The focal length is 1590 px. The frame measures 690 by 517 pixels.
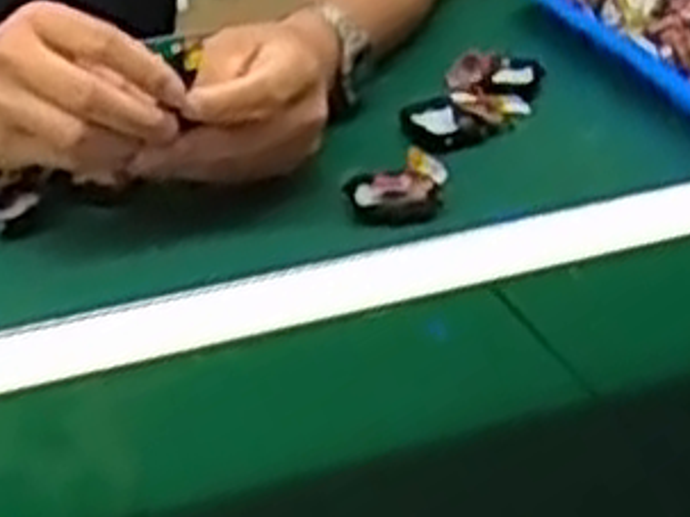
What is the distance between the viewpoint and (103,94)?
74.5cm

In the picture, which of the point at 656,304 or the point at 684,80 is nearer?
the point at 656,304

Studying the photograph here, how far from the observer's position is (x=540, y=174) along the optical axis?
848 mm

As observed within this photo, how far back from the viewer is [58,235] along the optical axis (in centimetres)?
80.5

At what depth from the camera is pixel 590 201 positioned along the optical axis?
823 millimetres

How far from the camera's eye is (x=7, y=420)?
1.143 m

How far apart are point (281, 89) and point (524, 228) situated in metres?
0.139

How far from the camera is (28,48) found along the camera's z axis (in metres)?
0.746

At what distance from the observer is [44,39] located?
747 mm

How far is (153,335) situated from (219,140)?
0.100 metres

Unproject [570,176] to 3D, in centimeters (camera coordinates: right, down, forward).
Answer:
(11.9, -4.3, 84.9)

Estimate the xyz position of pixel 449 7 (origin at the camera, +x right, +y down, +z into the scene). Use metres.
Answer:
(0.067, -0.161, 1.038)

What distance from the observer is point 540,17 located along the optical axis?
3.291ft

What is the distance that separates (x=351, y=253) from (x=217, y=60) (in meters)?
0.127

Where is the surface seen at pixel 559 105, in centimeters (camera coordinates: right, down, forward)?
(12.2, -8.7, 91.6)

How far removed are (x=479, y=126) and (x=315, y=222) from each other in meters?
0.126

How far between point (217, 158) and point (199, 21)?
1638 mm

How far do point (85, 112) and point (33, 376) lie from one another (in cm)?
12.7

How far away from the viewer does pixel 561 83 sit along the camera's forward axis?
942 mm
